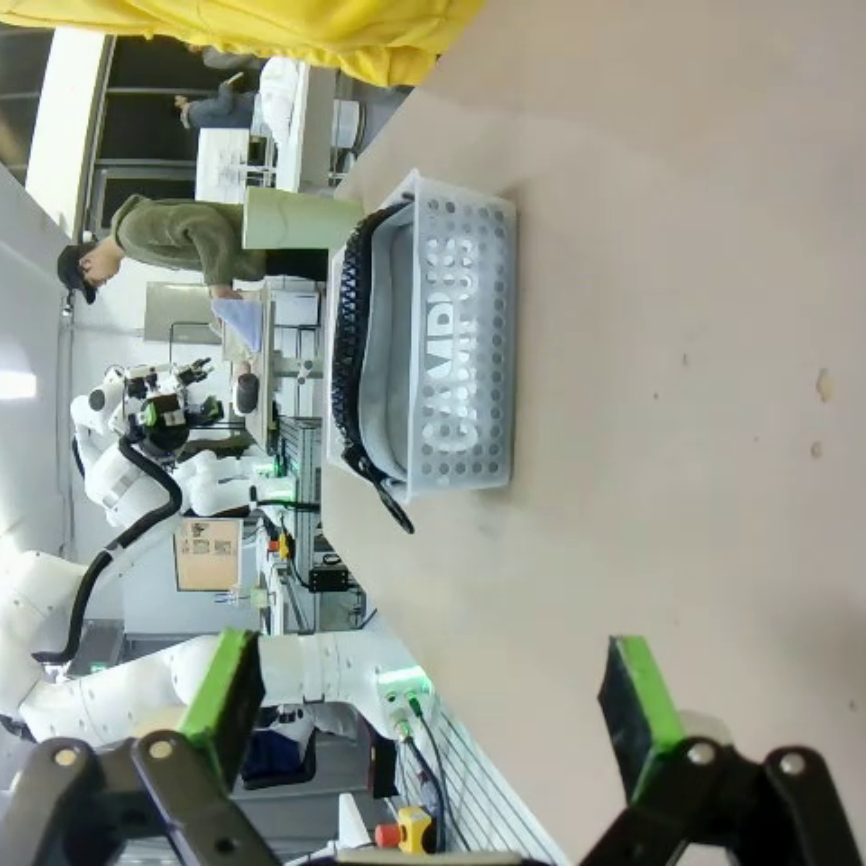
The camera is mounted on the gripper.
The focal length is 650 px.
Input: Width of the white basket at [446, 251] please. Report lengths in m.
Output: ~0.096 metres
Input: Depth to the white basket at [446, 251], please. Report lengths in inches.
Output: ~16.3 inches
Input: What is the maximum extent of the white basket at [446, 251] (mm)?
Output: ~199 millimetres
